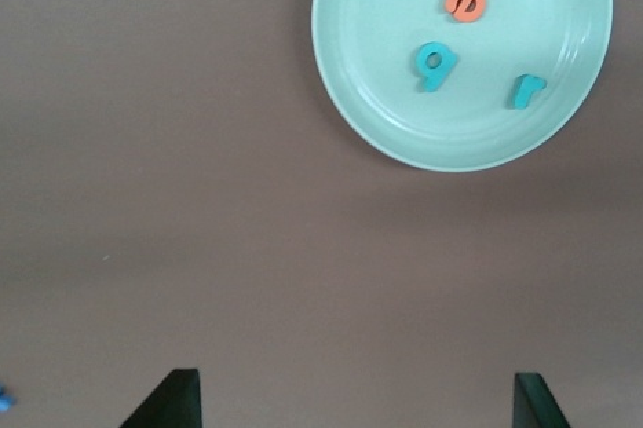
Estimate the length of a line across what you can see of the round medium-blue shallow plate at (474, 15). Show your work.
Actual size ≈ 19.6 cm
Endpoints: (313, 15), (612, 15)
Apparent size = 612 − 313 = 299 px
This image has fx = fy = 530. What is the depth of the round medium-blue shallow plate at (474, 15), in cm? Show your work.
Depth = focal length × actual size / apparent size = 530 × 19.6 / 299 = 34.7 cm
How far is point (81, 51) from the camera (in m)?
0.354
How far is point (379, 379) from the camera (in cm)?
47.4
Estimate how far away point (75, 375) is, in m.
0.447
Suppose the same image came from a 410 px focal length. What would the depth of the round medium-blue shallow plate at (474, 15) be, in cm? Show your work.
Depth = focal length × actual size / apparent size = 410 × 19.6 / 299 = 26.9 cm
